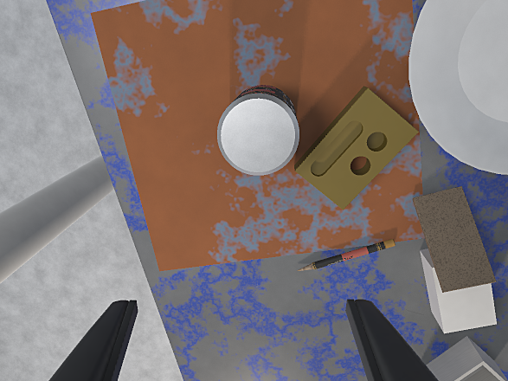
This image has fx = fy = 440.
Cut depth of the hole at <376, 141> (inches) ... 0.6 inches
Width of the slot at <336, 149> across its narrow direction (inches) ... 0.7 inches
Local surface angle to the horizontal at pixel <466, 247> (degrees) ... 35°
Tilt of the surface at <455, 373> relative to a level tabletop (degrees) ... 89°
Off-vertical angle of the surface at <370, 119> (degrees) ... 90°
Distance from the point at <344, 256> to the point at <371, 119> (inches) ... 6.6 inches
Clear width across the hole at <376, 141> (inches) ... 0.8 inches
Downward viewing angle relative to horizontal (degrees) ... 72°
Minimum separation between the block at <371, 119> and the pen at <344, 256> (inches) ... 2.4 inches
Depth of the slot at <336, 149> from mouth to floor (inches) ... 0.3 inches
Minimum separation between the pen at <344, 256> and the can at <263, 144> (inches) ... 5.9 inches
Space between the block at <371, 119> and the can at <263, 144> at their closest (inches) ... 1.0 inches
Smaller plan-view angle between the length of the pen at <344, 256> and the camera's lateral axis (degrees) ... 21°
